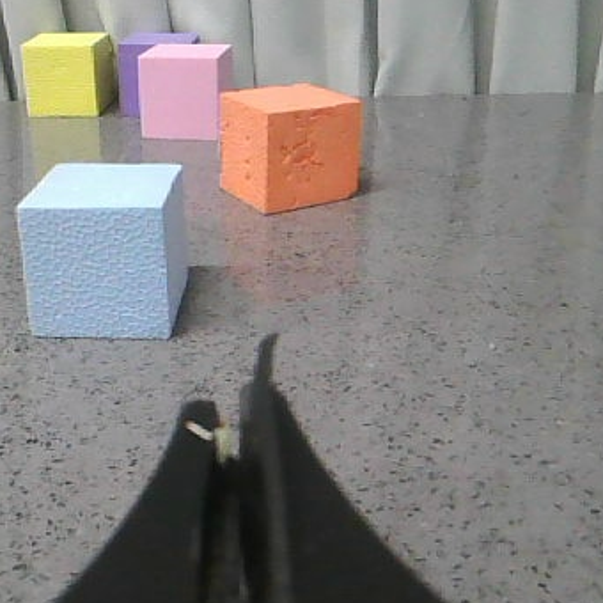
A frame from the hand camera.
Prompt: For alignment with the blue block at (105, 258), what lateral step should the arm take (centimeters)? Digits only. Use signs: + is right.
Response: -5.1

Prompt: By how much should the gripper move forward to bring its tips level with the blue block at (105, 258) (centimeters)? Digits only.
Response: 22.8

